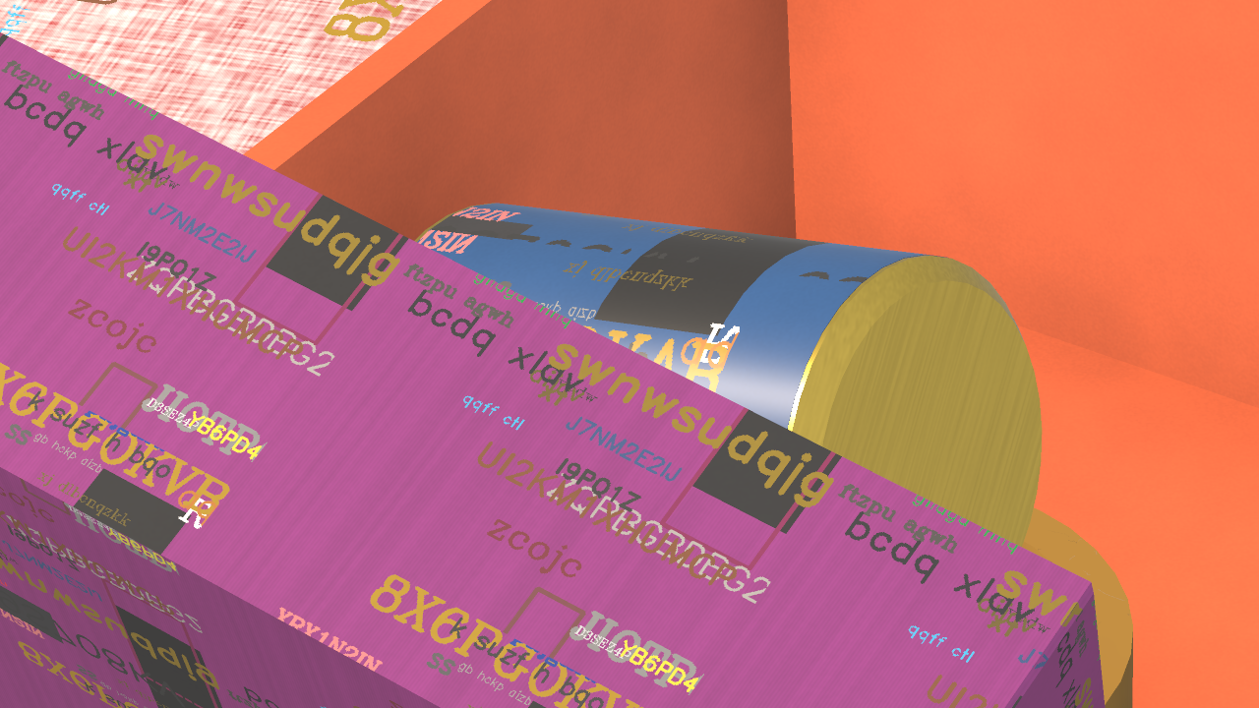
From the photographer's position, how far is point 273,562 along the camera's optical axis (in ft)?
2.12

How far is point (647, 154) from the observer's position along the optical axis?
1038 millimetres

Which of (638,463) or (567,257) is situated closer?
(638,463)

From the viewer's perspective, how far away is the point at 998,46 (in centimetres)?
103.9

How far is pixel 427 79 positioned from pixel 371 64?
0.040 ft

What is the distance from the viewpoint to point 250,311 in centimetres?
66.7

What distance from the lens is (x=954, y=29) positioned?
41.09 inches

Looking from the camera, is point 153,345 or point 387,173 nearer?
point 153,345

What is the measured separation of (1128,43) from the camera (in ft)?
3.34

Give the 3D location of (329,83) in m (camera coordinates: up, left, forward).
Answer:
(0.062, 0.069, 1.174)

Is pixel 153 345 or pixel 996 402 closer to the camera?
pixel 153 345

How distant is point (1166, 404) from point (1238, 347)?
20 millimetres

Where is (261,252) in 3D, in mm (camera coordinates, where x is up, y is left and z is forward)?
(13, 48, 671)

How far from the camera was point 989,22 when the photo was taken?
40.83 inches

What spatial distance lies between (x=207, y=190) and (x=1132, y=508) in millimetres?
383

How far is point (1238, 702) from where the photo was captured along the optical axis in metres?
0.97

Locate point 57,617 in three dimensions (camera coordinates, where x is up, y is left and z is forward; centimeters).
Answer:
(-3.6, 7.8, 69.4)

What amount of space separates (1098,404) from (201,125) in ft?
0.76

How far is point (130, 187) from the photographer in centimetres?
68.0

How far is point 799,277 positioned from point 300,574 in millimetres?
258

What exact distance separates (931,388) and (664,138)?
16.4 cm
